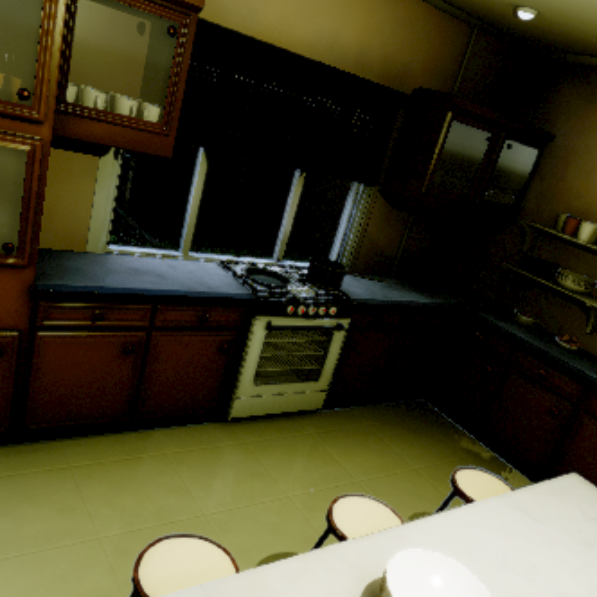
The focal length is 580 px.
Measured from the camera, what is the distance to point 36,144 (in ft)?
7.79

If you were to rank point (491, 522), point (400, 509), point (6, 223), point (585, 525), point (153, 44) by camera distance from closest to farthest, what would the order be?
1. point (491, 522)
2. point (585, 525)
3. point (6, 223)
4. point (153, 44)
5. point (400, 509)

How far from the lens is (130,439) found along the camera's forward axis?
3147mm

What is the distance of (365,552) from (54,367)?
73.0 inches

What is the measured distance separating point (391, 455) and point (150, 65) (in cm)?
269

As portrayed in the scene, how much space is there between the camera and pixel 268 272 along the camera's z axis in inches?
141

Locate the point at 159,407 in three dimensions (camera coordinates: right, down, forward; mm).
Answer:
(-782, 620, 3231)

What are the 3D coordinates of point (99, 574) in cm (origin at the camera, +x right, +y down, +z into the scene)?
(-79, 111, 227)

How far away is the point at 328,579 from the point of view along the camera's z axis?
148 cm

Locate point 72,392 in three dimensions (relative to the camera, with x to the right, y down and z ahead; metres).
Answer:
(-1.13, 0.48, 2.91)

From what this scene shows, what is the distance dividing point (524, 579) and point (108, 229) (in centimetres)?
279

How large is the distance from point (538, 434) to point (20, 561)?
10.4ft

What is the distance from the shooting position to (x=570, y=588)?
1.70 m

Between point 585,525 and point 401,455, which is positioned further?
point 401,455

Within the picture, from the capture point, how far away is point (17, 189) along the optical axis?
2889mm

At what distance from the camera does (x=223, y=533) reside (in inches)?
105

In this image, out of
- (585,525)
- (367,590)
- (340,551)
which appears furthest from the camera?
(585,525)

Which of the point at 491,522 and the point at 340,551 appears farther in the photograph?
the point at 491,522

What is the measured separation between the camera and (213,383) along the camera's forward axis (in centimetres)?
338

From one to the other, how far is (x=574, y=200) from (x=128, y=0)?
336cm

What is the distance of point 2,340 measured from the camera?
2614 mm

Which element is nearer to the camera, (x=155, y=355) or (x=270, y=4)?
(x=155, y=355)

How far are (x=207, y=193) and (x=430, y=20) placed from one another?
461cm
